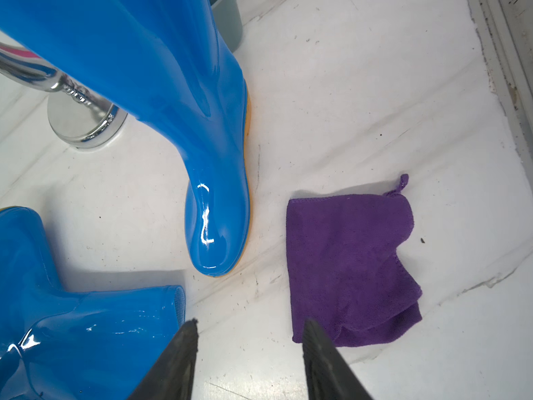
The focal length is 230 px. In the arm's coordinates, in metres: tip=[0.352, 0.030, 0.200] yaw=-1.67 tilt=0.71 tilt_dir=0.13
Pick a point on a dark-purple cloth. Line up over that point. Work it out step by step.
Dark-purple cloth: pixel (354, 288)
Spot straight below the gripper: (281, 285)
Error right in the picture: about 0.075 m
Error up in the picture: about 0.002 m
Picture right, in the arm's axes = (cos(yaw), sin(yaw)) = (cos(-1.67), sin(-1.67)) = (-0.099, -0.995)
Picture up, in the arm's axes = (-sin(yaw), cos(yaw)) = (0.995, -0.099)
Move = error right * picture right + error up * picture up = 0.075 * (-0.099, -0.995) + 0.002 * (0.995, -0.099) = (-0.005, -0.075) m
New position = tip + move = (0.352, 0.030) + (-0.005, -0.075) = (0.347, -0.045) m
Length of the move = sqrt((-0.005)^2 + (-0.075)^2) = 0.075 m
Lined up before moving (within 0.02 m)? 0.075 >= 0.02, so no
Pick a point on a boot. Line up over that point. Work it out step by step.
Boot: pixel (62, 349)
Spot straight below the gripper: (281, 285)
Error right in the picture: about -0.281 m
Error up in the picture: about -0.078 m
Picture right, in the arm's axes = (cos(yaw), sin(yaw)) = (cos(-1.67), sin(-1.67)) = (-0.099, -0.995)
Picture up, in the arm's axes = (-sin(yaw), cos(yaw)) = (0.995, -0.099)
Move = error right * picture right + error up * picture up = -0.281 * (-0.099, -0.995) + (-0.078) * (0.995, -0.099) = (-0.050, 0.287) m
New position = tip + move = (0.352, 0.030) + (-0.050, 0.287) = (0.302, 0.317) m
Length of the move = sqrt((-0.050)^2 + 0.287^2) = 0.291 m
Lined up before moving (within 0.02 m)? 0.291 >= 0.02, so no
